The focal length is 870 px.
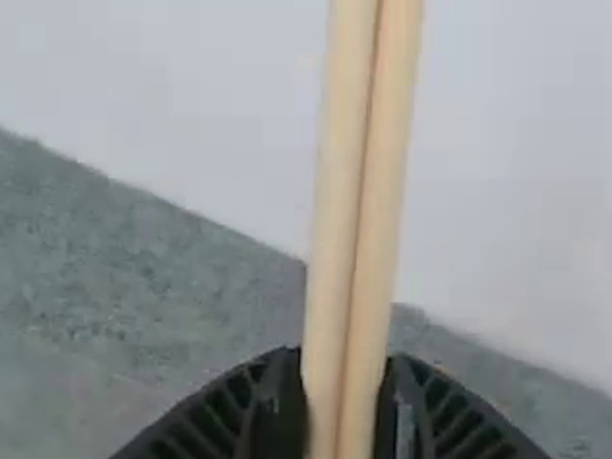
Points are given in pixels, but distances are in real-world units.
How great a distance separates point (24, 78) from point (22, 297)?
0.441 ft

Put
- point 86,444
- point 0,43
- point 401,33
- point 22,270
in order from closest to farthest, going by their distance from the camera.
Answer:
point 401,33, point 86,444, point 22,270, point 0,43

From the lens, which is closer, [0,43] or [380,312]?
[380,312]

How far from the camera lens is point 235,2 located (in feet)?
1.321

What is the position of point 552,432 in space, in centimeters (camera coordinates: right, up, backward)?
(11.9, -9.8, -41.3)

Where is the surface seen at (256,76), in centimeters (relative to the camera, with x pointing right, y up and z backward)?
(-2.3, 7.3, -42.2)

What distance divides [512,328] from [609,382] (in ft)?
0.200

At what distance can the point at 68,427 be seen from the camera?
352 mm

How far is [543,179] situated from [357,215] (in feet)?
1.002

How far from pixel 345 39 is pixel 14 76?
1.288 ft

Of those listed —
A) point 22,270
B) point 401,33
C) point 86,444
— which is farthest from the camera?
point 22,270

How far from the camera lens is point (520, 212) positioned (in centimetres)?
42.0

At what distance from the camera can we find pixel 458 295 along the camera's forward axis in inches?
18.15

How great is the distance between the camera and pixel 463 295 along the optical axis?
18.14 inches

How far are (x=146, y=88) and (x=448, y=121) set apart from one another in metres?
0.153

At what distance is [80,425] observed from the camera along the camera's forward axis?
354 mm

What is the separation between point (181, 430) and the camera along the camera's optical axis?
0.107 metres

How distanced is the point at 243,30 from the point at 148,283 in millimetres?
125

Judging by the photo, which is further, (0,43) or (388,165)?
(0,43)

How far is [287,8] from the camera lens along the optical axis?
1.298 feet

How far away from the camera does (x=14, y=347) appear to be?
1.218 ft

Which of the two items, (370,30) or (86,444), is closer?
(370,30)

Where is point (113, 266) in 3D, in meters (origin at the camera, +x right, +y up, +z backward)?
(-0.087, -0.017, -0.414)
